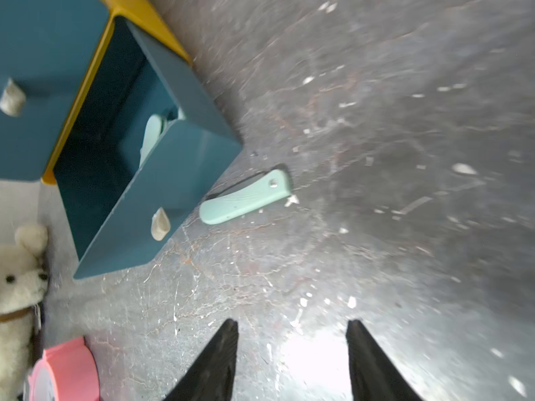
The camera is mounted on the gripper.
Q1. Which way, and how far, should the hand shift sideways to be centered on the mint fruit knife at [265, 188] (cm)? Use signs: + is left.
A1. 2.5

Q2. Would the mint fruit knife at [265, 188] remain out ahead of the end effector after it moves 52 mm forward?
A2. yes

